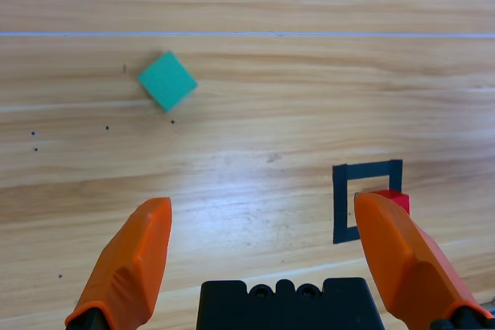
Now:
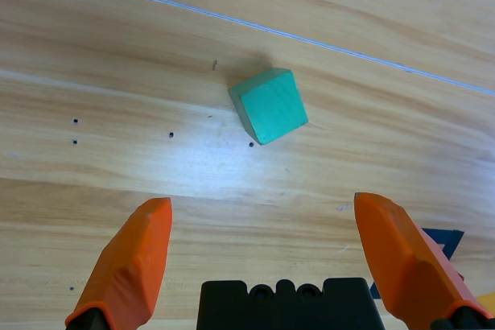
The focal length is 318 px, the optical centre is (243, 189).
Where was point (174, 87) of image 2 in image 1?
[99, 91]
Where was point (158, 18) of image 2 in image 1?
[74, 46]
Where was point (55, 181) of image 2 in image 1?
[28, 183]
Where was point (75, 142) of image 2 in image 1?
[36, 149]
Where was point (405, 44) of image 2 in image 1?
[270, 16]
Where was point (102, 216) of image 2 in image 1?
[70, 205]
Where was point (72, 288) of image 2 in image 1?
[60, 276]
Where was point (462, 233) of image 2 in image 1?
[400, 161]
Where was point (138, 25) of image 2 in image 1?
[61, 54]
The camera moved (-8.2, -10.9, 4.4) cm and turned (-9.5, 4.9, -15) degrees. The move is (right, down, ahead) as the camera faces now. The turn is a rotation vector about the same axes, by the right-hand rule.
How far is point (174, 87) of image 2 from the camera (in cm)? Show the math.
In image 1: (99, 91)
Lens distortion: small
Corrected for the turn = (99, 91) rotated by (9.5, -4.9, 15) degrees = (94, -19)
Disparity in y = -19 − 87 = -106 px
Pixels from centre = -19 − 189 = -208 px
Depth = (focal length × move down − pixels from centre × move ahead) / disparity = (318 × (-10.9) − (-208) × 4.4) / (-106) = (-3466.2 − (-915.2)) / (-106) = -2551 / (-106) = 24.1 cm
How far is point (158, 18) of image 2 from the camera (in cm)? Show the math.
In image 1: (74, 46)
Lens distortion: small
Corrected for the turn = (74, 46) rotated by (9.5, -4.9, 15) degrees = (74, -83)
Disparity in y = -83 − 18 = -101 px
Pixels from centre = -83 − 189 = -272 px
Depth = (focal length × move down − pixels from centre × move ahead) / disparity = (318 × (-10.9) − (-272) × 4.4) / (-101) = (-3466.2 − (-1196.8)) / (-101) = -2269.4 / (-101) = 22.5 cm
